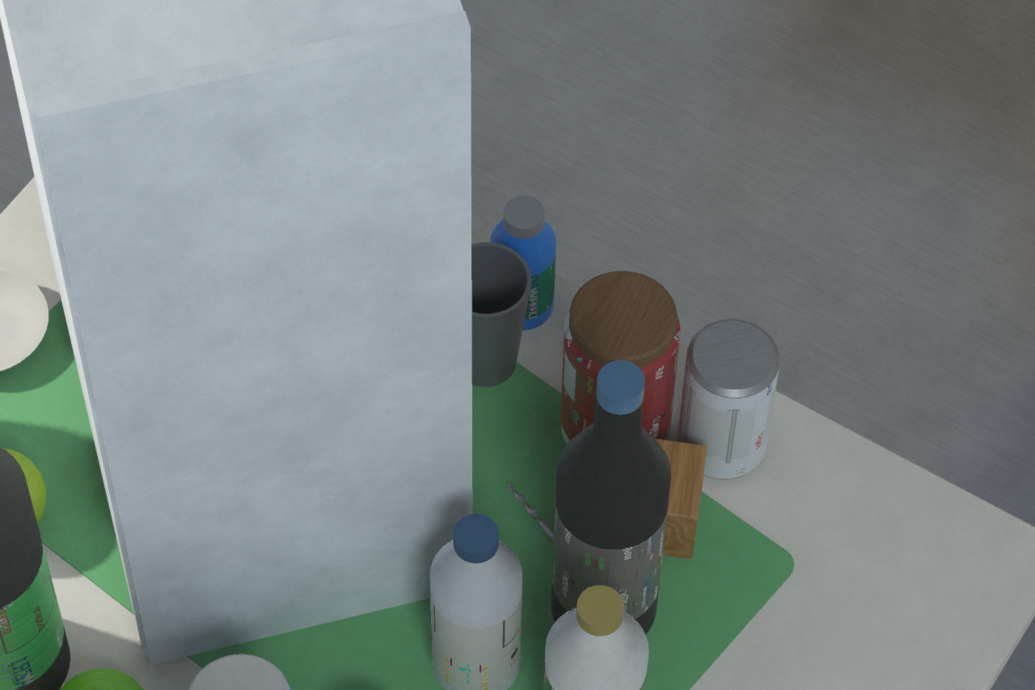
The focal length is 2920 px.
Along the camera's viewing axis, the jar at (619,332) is 6.7 feet out.
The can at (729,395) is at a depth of 6.7 feet.
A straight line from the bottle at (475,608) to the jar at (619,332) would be 0.8 feet long.
